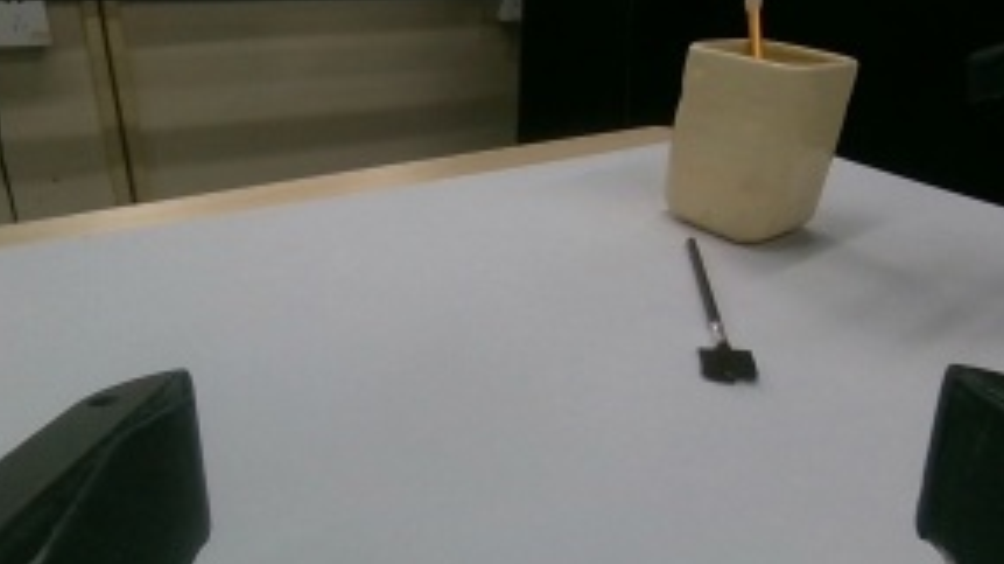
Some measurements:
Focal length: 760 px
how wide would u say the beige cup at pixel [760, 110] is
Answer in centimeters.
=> Roughly 9.7 centimeters
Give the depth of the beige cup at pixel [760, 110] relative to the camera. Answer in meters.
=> Roughly 0.437 meters
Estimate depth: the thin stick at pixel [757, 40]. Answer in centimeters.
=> Roughly 47.6 centimeters
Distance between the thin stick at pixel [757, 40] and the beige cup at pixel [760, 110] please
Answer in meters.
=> Roughly 0.070 meters
